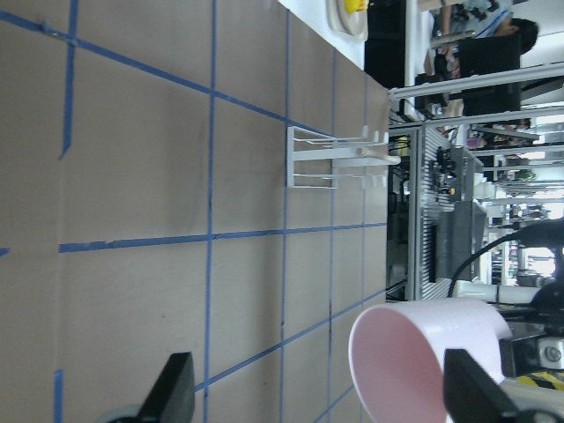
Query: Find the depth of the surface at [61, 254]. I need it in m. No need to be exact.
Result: Approximately 0.46 m.
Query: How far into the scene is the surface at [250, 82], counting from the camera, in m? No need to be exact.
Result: Approximately 0.77 m.
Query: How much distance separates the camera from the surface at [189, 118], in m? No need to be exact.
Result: Approximately 0.64 m.
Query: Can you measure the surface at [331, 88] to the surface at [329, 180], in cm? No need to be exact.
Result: Approximately 24 cm.
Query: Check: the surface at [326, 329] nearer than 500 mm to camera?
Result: No.
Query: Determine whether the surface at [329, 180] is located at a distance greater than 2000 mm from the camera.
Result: No.
